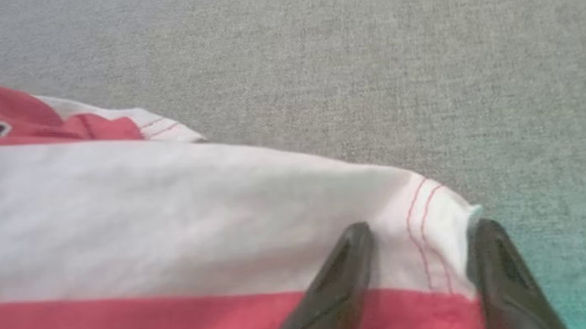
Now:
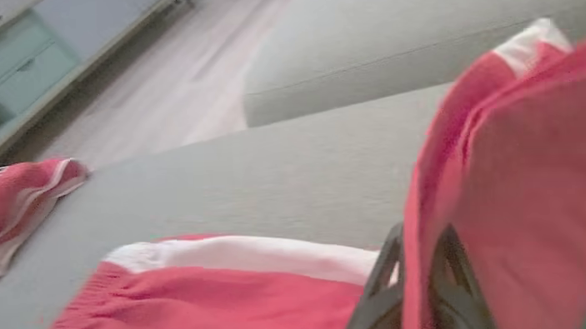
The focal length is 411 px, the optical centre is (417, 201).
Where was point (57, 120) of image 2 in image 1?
out of view
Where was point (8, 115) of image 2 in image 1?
out of view
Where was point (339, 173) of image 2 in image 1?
out of view
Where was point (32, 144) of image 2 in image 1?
out of view
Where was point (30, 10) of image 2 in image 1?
out of view
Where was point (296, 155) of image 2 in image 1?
out of view
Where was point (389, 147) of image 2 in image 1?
out of view
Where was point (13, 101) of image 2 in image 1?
out of view
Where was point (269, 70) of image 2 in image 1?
out of view
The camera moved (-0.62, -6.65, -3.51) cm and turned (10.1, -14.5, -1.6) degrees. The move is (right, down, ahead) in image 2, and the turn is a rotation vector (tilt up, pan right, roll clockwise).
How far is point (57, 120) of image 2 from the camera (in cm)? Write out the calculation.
Match in image 1: out of view, so can't triangulate
Depth by eye ≈ 215.3 cm
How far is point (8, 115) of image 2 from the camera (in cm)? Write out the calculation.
Match in image 1: out of view, so can't triangulate
Depth by eye ≈ 175.8 cm
